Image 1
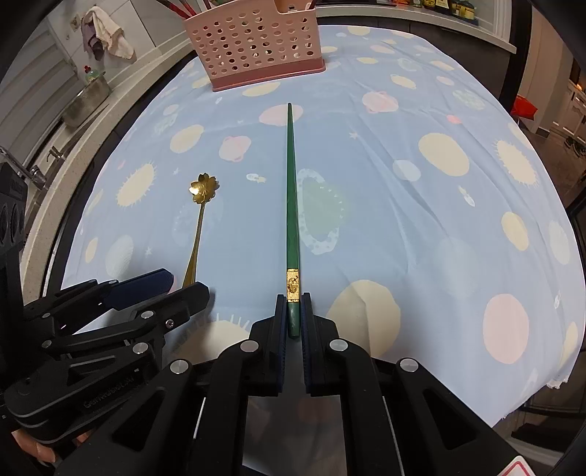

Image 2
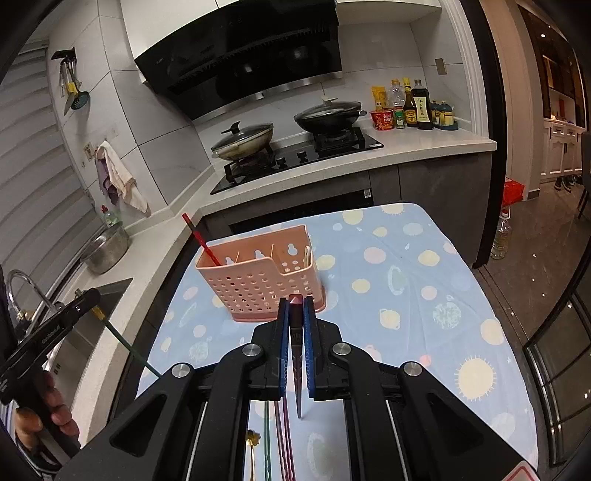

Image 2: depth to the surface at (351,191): 82.5 cm
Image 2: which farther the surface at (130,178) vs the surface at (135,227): the surface at (135,227)
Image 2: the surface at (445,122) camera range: 82.8 cm
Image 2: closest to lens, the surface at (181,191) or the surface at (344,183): the surface at (344,183)
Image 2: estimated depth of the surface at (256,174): 93.0 cm
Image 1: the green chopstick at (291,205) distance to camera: 16.1 cm
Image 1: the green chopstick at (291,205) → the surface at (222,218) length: 5.6 cm
